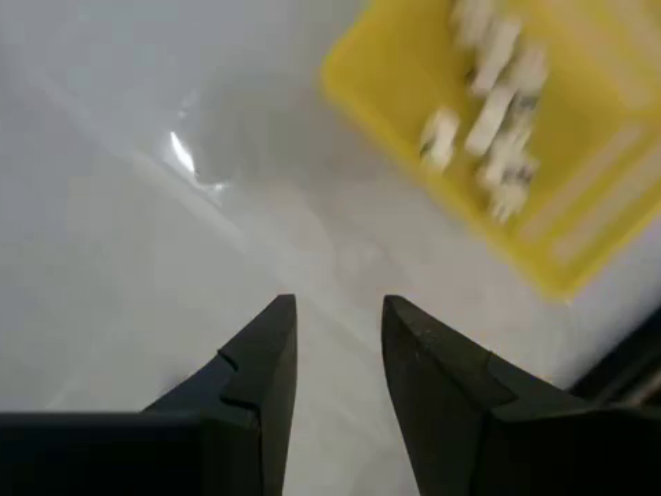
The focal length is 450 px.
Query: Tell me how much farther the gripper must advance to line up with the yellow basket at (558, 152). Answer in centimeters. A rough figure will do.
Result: 14
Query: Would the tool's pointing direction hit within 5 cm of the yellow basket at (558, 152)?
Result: nope
